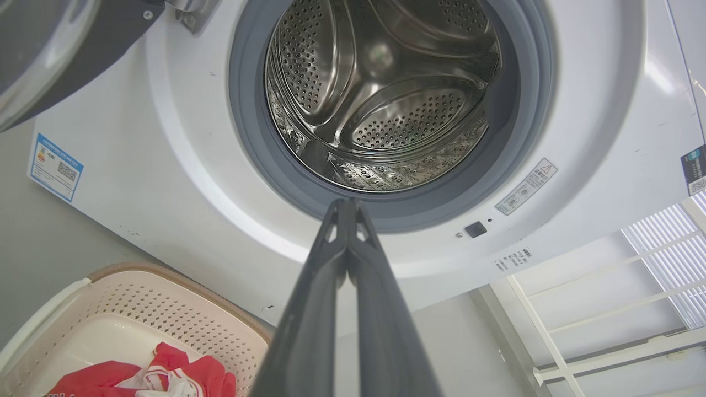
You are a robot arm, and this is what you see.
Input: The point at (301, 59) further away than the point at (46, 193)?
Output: yes
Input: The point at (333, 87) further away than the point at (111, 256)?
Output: yes
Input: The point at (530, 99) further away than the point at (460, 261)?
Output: no
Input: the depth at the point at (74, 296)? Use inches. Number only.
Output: 11.3
